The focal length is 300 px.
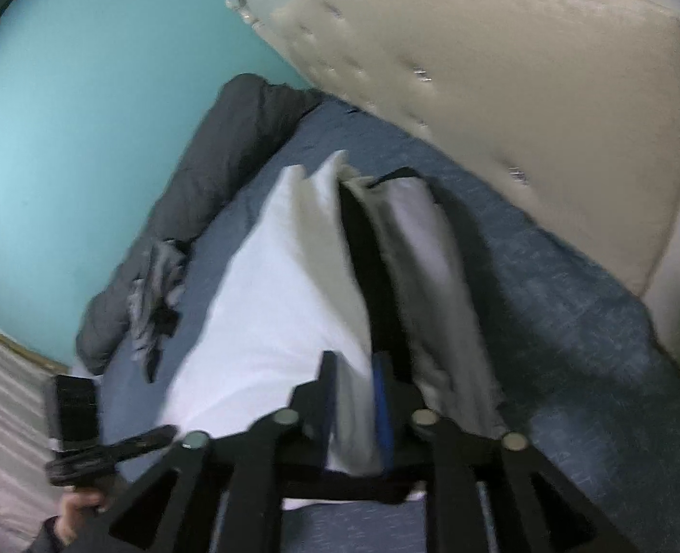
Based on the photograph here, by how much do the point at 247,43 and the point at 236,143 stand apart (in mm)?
483

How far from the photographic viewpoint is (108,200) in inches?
42.52

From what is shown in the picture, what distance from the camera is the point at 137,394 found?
2.690 ft

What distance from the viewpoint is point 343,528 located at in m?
0.213

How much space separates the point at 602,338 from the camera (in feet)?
0.477

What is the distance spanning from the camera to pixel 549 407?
0.509 ft

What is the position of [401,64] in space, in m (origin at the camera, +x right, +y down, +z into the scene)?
(0.060, -0.217, 0.242)

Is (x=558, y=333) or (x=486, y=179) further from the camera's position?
(x=486, y=179)

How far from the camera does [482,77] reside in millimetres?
150

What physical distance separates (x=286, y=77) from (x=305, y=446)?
4.189 ft

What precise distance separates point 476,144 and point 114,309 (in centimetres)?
155.5

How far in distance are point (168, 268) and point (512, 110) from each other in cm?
107.1

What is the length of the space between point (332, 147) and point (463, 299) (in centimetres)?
53.4

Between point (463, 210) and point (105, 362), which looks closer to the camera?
point (463, 210)

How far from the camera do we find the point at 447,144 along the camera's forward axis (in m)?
0.338

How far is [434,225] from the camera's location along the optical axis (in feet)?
0.805

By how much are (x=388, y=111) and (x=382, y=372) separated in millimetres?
476

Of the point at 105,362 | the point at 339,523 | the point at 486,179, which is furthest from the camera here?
the point at 105,362

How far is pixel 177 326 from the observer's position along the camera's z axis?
802 millimetres

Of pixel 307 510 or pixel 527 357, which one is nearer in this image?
pixel 527 357

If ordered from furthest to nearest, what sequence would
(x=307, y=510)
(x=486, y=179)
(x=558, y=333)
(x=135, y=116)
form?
1. (x=135, y=116)
2. (x=486, y=179)
3. (x=307, y=510)
4. (x=558, y=333)

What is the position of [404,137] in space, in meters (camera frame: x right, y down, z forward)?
(0.107, -0.235, 0.454)

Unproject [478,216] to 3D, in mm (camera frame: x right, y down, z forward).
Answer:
(149, -66, 291)
